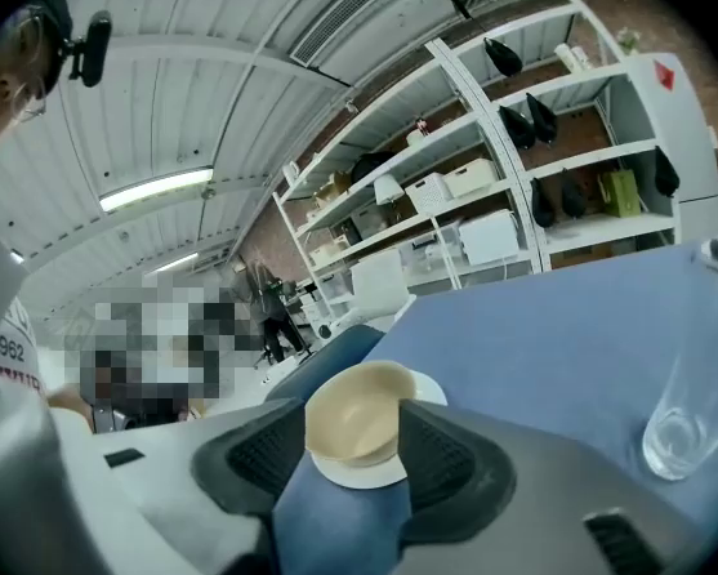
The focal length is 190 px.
**Determine whether pixel [219, 275] is positioned farther from the camera than pixel [431, 147].**
Yes

**Which lies at a shorter distance from the camera: pixel [496, 362] or pixel [435, 237]?**
Pixel [496, 362]

**30 centimeters: is pixel [444, 401] farther than that from the camera?**
No

**Tell me how far into the scene pixel [490, 205] sits, measured from the camera. I need it in centimeters.**
Approx. 135.6 centimeters

**At what distance from the camera does pixel [377, 227] appear in centimeters?**
Approx. 151.1 centimeters

**Taking depth into account, what's the distance between pixel [444, 401] and pixel [490, 205] in centimeters?**
Approx. 172.3 centimeters

